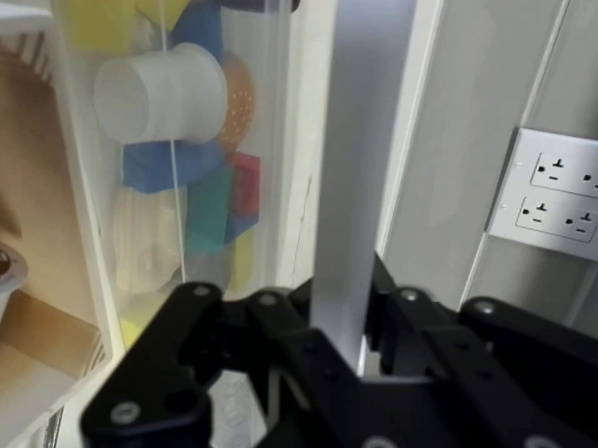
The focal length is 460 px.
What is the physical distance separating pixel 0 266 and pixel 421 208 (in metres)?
0.445

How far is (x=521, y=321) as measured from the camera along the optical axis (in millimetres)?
119

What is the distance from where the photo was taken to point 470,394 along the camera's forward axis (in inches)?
3.38

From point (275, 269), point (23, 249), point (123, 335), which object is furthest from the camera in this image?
point (275, 269)

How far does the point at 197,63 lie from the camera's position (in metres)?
0.213

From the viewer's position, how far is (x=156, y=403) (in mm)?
85

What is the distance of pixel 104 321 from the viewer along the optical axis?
172mm

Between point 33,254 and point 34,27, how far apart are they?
3.40 inches

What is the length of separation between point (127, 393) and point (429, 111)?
45.4 centimetres

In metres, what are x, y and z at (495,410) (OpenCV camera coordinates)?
(0.033, 0.031, 0.080)

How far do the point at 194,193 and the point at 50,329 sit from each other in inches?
5.07

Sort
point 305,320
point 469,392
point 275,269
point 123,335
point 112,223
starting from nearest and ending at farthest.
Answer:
point 469,392 < point 305,320 < point 112,223 < point 123,335 < point 275,269

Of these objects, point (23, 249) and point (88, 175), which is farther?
point (88, 175)

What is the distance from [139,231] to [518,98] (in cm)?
37.4

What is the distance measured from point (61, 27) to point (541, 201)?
1.465ft

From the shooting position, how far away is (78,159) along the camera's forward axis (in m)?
0.138

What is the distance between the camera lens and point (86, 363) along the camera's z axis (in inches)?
6.67

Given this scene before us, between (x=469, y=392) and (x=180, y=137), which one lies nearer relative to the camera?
(x=469, y=392)

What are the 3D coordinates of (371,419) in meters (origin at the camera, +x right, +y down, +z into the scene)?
(0.012, 0.032, 0.076)

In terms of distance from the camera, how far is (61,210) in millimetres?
147

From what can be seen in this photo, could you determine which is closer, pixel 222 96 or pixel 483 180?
pixel 222 96

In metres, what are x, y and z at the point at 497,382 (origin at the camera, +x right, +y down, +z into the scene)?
(0.037, 0.030, 0.090)

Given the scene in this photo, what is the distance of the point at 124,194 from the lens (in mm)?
237
